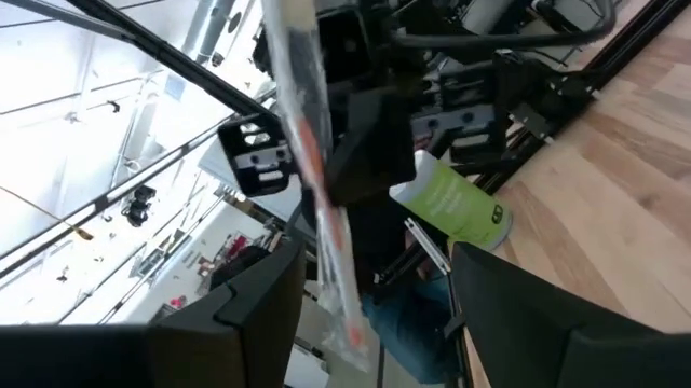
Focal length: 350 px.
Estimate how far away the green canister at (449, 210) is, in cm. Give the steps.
True span ≈ 10.2 cm
Opposite edges: (437, 228), (469, 182)
Span in pixels = sqrt((469 - 437)^2 + (228 - 182)^2) = 56 px
Distance from the camera = focal length * true span / span in pixels = 350 * 10.2 / 56 = 63.7 cm
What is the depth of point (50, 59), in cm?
262.4
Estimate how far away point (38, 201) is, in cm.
315.6
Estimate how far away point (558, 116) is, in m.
0.669
